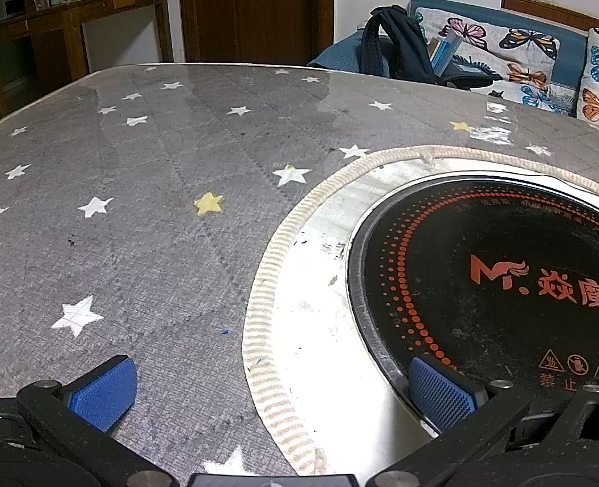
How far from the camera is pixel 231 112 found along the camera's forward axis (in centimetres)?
36.4

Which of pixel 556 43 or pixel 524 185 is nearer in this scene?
pixel 524 185

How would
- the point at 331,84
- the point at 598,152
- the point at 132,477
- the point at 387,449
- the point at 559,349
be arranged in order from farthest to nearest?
the point at 331,84 > the point at 598,152 > the point at 559,349 > the point at 387,449 > the point at 132,477

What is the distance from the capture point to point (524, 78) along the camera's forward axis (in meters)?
1.359

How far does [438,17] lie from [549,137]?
4.539 feet

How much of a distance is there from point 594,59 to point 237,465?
182.4 centimetres

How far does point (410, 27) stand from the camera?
100.5 cm

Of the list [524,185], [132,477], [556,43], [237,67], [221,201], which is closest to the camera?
[132,477]

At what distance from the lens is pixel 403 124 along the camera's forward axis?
346 mm

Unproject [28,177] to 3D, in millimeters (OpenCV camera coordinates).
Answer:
(-208, -53, 276)

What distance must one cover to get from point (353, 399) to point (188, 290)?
8.6cm

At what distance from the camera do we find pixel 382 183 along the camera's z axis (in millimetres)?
266

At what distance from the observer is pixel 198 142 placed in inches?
12.25

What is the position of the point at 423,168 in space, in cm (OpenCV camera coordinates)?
(8.7, -5.3, 28.5)

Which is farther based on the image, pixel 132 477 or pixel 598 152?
pixel 598 152

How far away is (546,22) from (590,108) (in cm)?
49.5

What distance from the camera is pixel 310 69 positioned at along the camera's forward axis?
489 millimetres

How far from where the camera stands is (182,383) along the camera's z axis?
0.469 feet

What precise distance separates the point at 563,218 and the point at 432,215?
98mm

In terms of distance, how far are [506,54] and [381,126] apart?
139.3cm

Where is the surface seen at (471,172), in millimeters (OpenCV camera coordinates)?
(123, -51, 283)

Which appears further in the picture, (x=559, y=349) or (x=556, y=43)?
(x=556, y=43)

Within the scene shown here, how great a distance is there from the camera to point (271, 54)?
2188 mm
